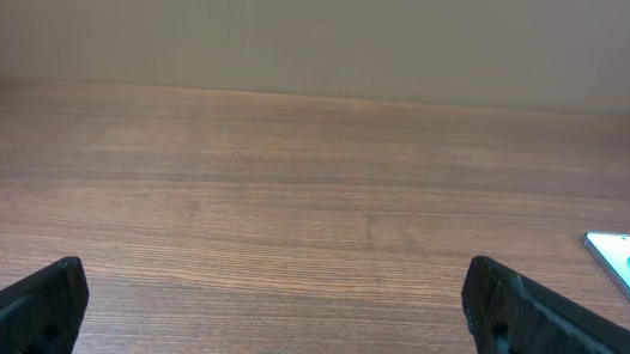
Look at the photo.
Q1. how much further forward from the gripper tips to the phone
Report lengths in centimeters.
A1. 19.1

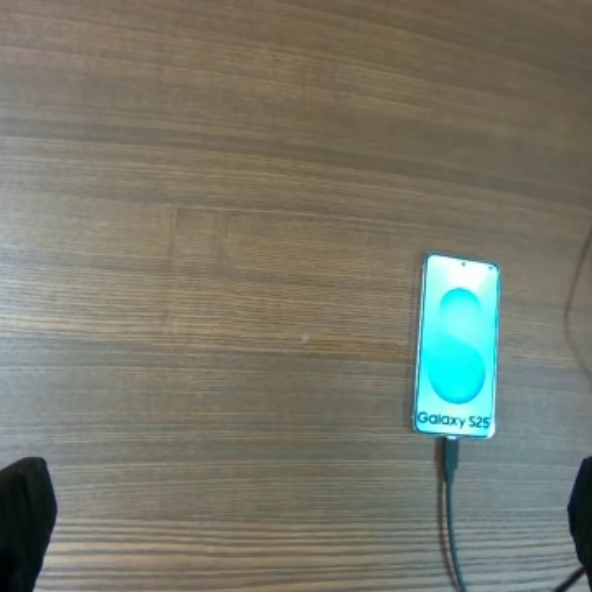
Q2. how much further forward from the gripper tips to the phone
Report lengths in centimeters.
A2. 29.4

